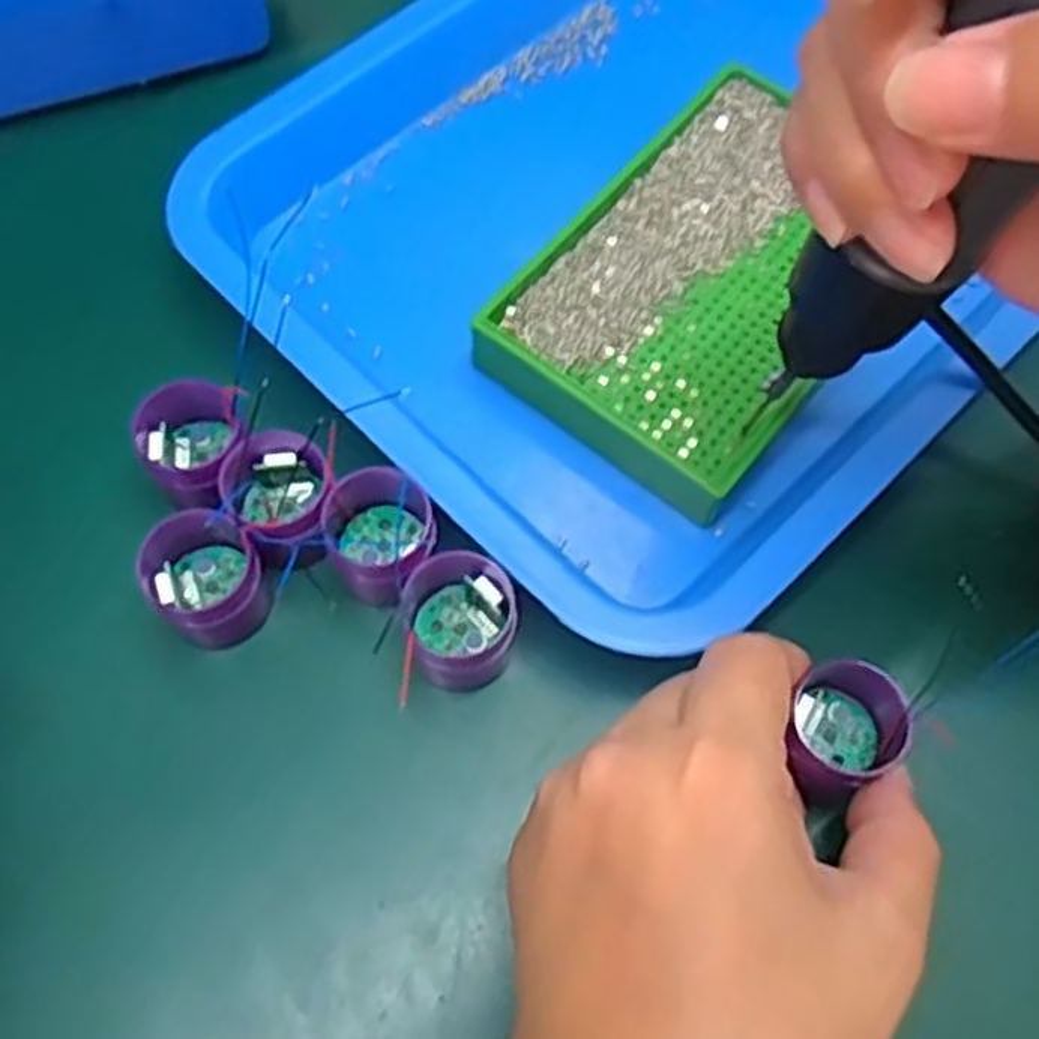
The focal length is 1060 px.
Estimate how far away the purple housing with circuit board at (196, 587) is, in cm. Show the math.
Edge pixels: (204, 508), (204, 649)
True size ≈ 3.9 cm
Apparent size = 649 - 508 = 141 px
Distance from the camera = focal length × true size / apparent size = 1060 × 3.9 / 141 = 29.3 cm
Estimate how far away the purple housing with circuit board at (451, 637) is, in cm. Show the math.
Edge pixels: (459, 549), (459, 693)
True size ≈ 3.9 cm
Apparent size = 693 - 549 = 144 px
Distance from the camera = focal length × true size / apparent size = 1060 × 3.9 / 144 = 28.7 cm
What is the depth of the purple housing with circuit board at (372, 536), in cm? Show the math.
Edge pixels: (378, 466), (378, 606)
True size ≈ 3.9 cm
Apparent size = 606 - 466 = 140 px
Distance from the camera = focal length × true size / apparent size = 1060 × 3.9 / 140 = 29.5 cm
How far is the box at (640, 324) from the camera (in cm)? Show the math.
Edge pixels: (786, 94), (541, 413)
True size ≈ 12.6 cm
Apparent size = √((786 - 541)² + (413 - 94)²) = 402 px
Distance from the camera = focal length × true size / apparent size = 1060 × 12.6 / 402 = 33.2 cm
